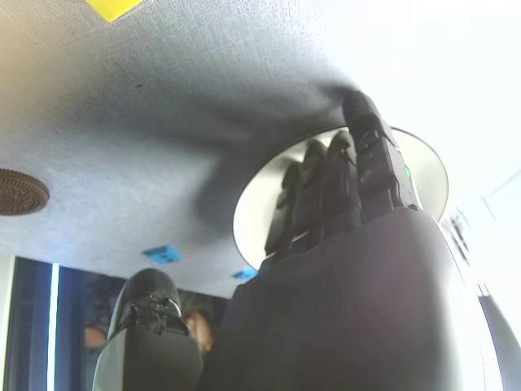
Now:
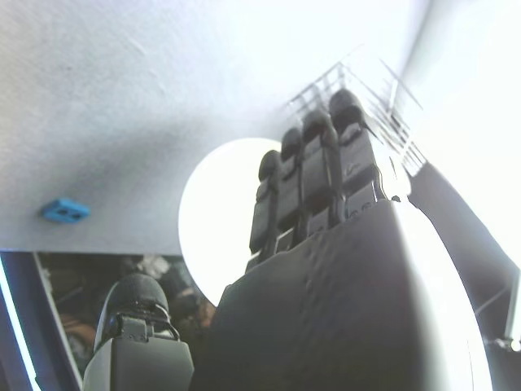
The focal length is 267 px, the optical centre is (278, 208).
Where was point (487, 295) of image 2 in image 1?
out of view
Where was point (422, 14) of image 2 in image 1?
out of view
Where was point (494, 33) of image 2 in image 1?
out of view
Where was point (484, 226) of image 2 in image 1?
out of view
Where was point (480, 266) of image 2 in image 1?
out of view
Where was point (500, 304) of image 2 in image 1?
out of view
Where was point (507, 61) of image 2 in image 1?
out of view
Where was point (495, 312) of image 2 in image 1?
out of view
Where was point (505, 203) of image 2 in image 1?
out of view
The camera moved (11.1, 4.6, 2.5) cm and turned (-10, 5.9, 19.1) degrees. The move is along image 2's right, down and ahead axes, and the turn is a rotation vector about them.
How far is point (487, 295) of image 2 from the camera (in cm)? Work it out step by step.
In image 1: out of view, so can't triangulate
Estimated depth ~ 57.8 cm
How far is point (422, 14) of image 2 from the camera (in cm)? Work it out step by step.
In image 1: out of view, so can't triangulate
Estimated depth ~ 34.5 cm
